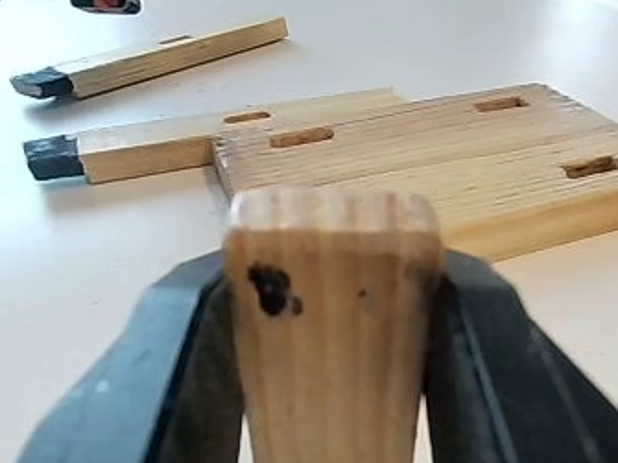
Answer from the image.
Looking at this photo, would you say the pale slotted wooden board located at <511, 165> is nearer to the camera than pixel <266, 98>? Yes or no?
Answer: Yes
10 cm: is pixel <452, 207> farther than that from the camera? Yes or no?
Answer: Yes
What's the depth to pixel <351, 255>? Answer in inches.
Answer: 2.9 in.
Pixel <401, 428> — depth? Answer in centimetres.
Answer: Roughly 8.6 cm from the viewpoint.
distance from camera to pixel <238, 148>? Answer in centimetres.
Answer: It's about 29.5 cm away.
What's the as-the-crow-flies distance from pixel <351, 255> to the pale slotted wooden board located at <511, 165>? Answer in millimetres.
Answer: About 215 mm.
